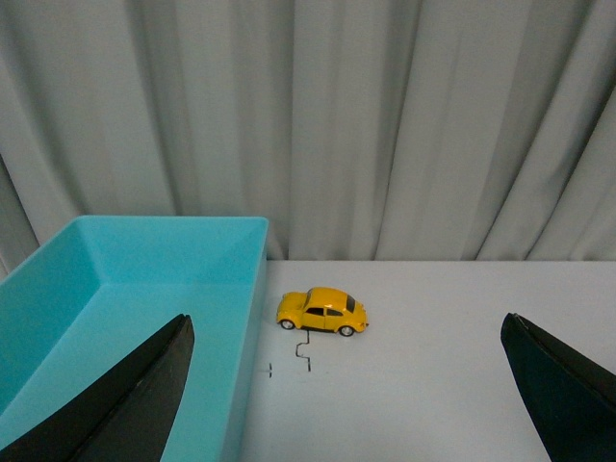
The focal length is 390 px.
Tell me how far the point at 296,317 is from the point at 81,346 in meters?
0.244

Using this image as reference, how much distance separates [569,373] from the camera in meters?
0.077

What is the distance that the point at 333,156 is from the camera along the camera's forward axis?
47.4 cm

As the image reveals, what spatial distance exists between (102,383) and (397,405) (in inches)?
13.90

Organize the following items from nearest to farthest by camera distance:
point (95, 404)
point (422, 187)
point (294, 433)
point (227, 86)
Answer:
point (95, 404)
point (294, 433)
point (227, 86)
point (422, 187)

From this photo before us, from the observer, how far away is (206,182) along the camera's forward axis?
0.493 metres

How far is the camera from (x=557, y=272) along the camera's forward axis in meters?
0.554

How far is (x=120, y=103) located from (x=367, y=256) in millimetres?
376

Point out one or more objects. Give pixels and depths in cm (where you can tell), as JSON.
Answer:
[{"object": "turquoise box", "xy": [145, 273]}, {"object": "yellow beetle toy", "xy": [321, 312], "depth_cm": 43.3}]

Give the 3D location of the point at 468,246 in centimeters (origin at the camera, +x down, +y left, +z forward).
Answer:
(1.5, -23.7, 56.5)

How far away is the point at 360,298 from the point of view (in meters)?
0.499

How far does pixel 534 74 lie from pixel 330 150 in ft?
0.810

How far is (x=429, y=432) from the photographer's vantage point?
0.351 metres

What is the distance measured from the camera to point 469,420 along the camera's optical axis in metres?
0.361

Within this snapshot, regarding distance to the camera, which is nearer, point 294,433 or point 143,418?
point 143,418

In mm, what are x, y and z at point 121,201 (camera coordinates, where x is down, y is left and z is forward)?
(-46, 245, 504)

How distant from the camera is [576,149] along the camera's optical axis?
479 mm
